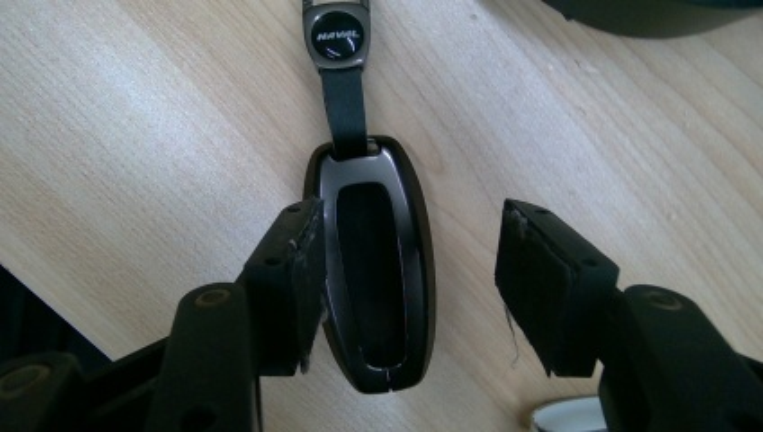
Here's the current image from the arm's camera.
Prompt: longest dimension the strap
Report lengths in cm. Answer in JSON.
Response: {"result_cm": 2.6}

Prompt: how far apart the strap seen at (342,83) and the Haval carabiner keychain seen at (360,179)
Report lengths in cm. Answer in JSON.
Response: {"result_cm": 2.9}

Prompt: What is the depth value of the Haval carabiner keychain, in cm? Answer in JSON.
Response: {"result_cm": 12.1}

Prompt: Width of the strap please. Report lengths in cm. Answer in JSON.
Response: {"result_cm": 1.1}

